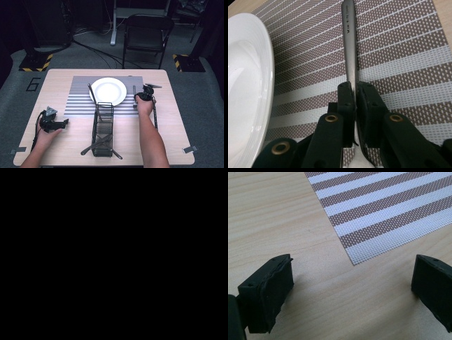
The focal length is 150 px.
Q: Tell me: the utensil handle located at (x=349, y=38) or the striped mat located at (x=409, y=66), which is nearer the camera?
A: the striped mat
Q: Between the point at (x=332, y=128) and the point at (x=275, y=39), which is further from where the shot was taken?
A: the point at (x=275, y=39)
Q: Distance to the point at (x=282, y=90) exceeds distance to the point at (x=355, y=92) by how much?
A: 6.5 cm
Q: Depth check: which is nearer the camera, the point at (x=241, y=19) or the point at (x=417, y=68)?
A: the point at (x=417, y=68)
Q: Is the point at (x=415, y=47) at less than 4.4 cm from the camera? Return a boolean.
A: false
